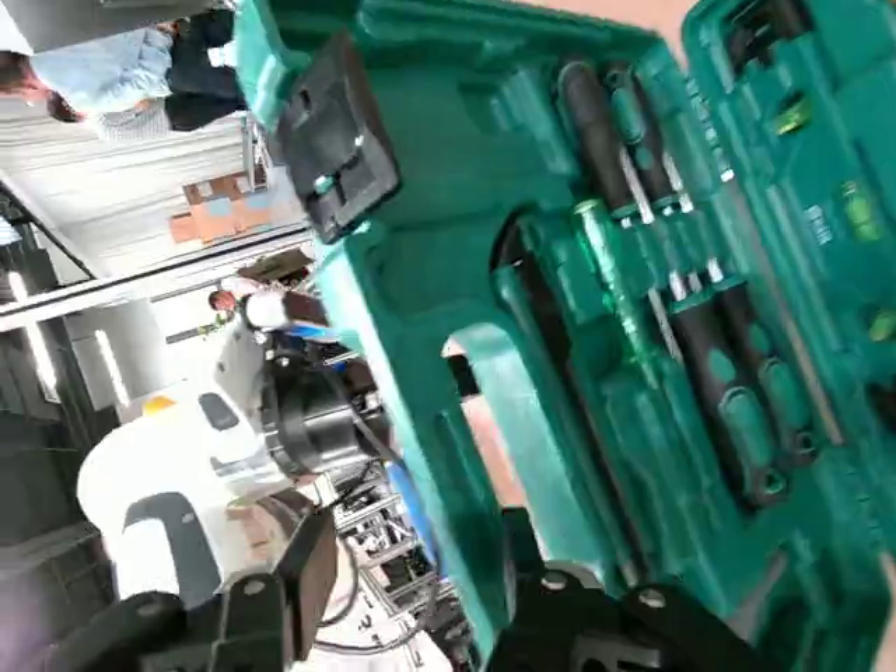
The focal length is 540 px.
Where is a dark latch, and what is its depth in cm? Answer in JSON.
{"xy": [336, 132], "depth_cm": 14.3}
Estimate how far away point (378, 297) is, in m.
0.150
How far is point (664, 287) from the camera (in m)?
0.229
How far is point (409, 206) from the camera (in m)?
0.170
